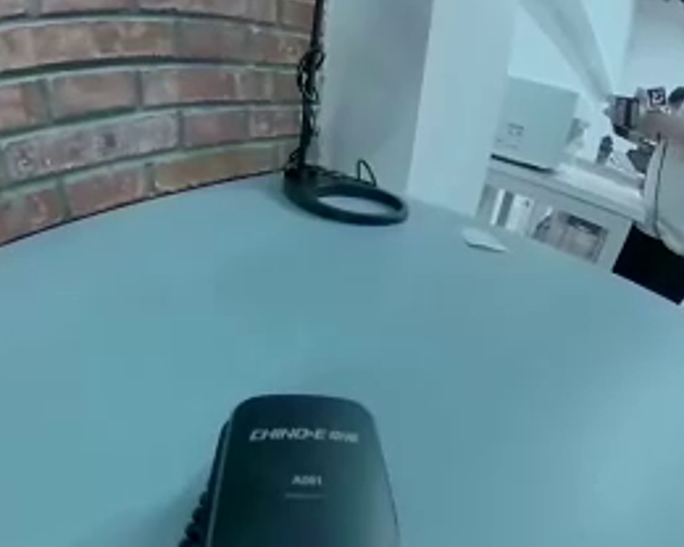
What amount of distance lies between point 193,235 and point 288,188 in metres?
0.184

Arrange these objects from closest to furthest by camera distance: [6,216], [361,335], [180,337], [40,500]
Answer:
1. [40,500]
2. [180,337]
3. [361,335]
4. [6,216]

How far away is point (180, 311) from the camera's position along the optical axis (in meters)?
0.275

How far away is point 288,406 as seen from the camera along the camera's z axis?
0.320 ft

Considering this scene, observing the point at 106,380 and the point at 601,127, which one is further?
the point at 601,127

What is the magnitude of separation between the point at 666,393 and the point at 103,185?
0.619 metres

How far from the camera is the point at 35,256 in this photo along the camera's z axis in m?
0.345

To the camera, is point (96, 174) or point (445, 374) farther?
point (96, 174)

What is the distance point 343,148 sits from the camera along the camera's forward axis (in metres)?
0.760

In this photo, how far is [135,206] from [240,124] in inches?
8.55

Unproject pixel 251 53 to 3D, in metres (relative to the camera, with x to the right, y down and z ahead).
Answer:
(-0.126, -0.335, 0.590)

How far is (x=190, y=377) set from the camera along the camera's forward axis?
0.213 m

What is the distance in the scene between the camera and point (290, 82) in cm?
67.6

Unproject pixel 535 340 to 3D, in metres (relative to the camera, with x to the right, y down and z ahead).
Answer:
(0.155, 0.047, 0.304)

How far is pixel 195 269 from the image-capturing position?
13.36 inches

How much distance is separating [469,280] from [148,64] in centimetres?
45.3

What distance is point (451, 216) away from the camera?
1.908 ft

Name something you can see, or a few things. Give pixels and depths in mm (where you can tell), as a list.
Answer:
- coiled cord [188,543]
- black handset [301,514]: 79 mm
